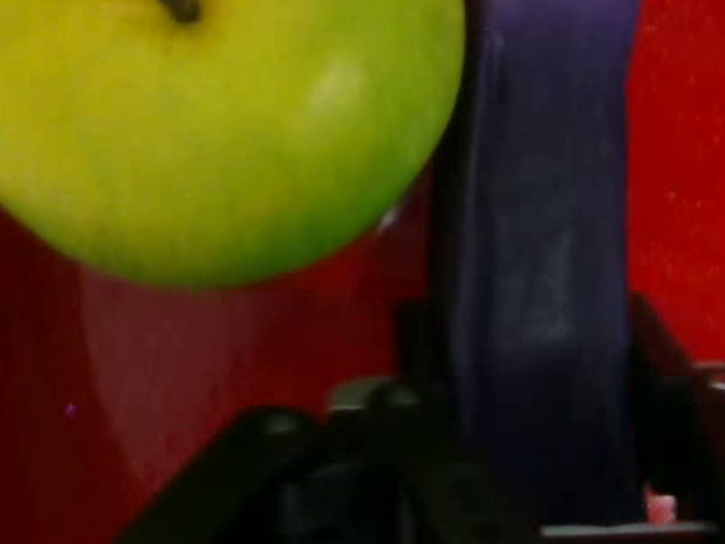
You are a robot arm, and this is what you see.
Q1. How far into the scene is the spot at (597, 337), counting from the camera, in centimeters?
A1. around 16.8 cm

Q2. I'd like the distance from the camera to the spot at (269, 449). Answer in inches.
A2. around 5.5 in

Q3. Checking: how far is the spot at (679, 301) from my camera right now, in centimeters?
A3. around 22.2 cm

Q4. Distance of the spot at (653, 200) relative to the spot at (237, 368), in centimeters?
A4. around 9.2 cm

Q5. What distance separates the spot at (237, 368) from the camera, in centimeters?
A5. around 22.2 cm

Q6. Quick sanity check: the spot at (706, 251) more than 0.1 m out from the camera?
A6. yes

